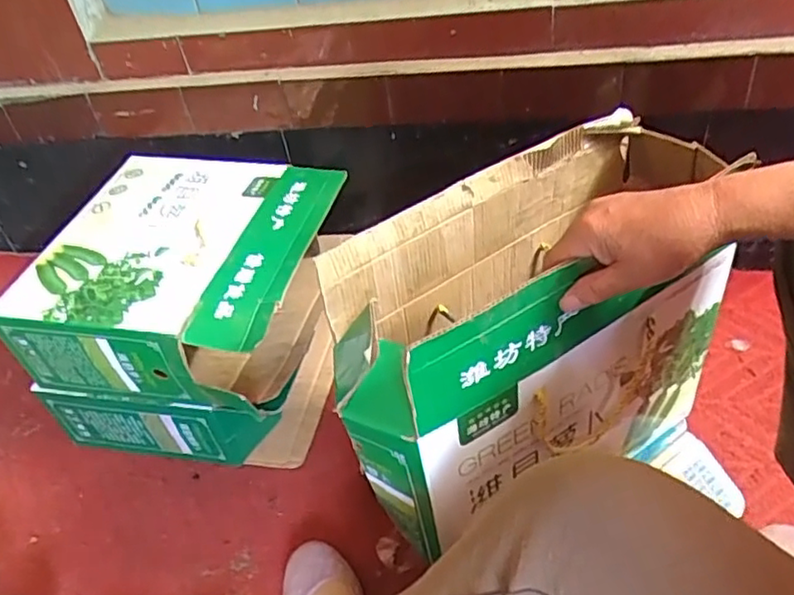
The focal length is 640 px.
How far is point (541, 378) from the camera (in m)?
0.50
